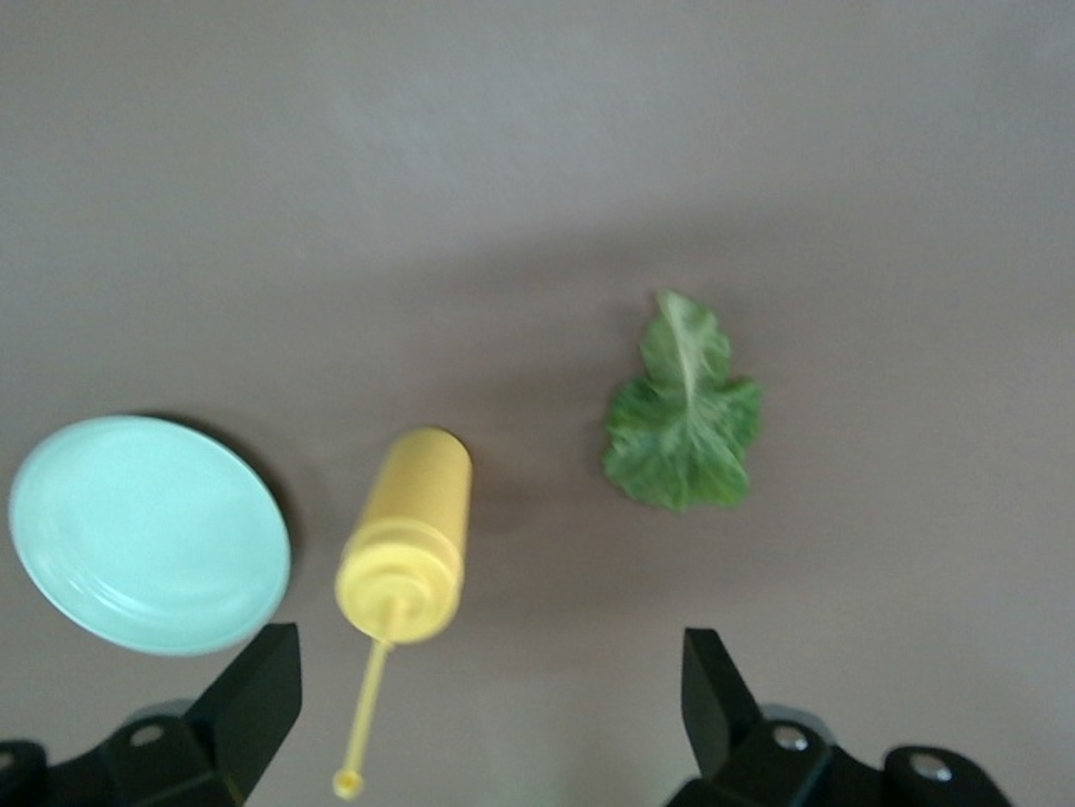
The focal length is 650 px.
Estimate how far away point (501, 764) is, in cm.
59.6
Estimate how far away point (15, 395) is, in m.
0.467
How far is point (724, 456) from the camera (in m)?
0.480
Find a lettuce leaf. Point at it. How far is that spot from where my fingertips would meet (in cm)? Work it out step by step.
Where the fingertips would meet: pixel (498, 643), depth ≈ 16.4 cm
Lettuce leaf: pixel (681, 424), depth ≈ 46.9 cm
Forward = object depth - fingertip depth = 46.9 - 16.4 = 30.5 cm
Right of the fingertips ≈ 11.1 cm
Down from the fingertips ≈ -4.7 cm
Distance = sqrt(forward^2 + right^2 + down^2) = sqrt(30.5^2 + 11.1^2 + (-4.7)^2) = 32.8 cm
